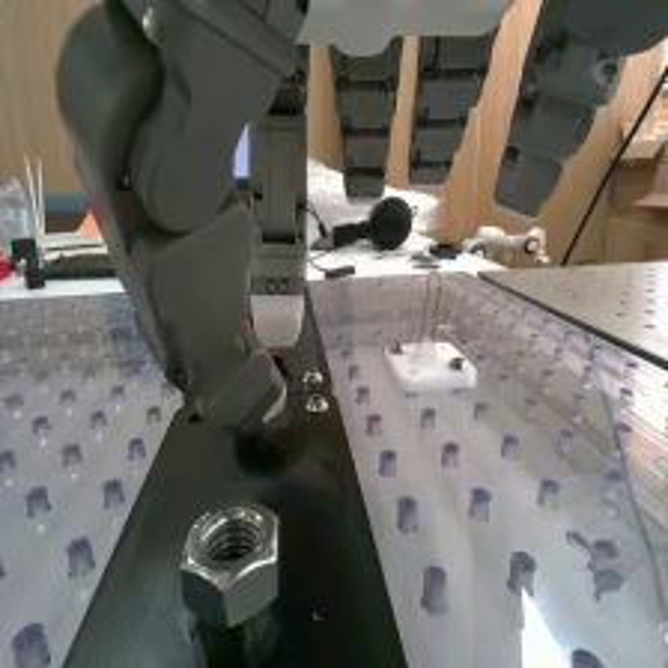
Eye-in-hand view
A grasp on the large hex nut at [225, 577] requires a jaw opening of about 1.8 cm.
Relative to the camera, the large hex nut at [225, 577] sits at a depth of 7.4 cm.
